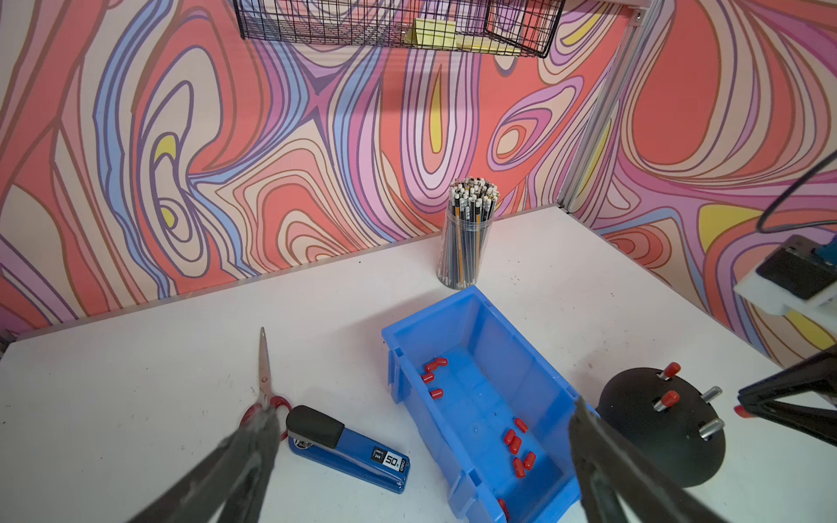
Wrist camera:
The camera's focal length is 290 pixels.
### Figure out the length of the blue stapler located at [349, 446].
Around 14.6 centimetres

